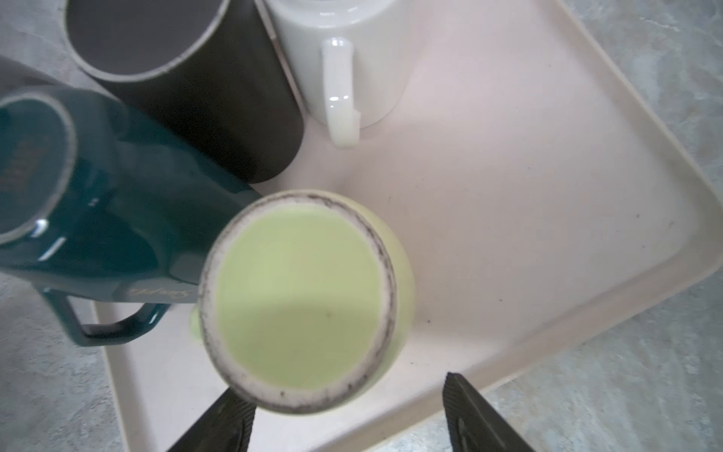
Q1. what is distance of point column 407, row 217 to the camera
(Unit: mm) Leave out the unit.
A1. 174

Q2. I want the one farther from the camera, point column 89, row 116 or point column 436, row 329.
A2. point column 436, row 329

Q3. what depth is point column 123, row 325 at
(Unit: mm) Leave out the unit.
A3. 155

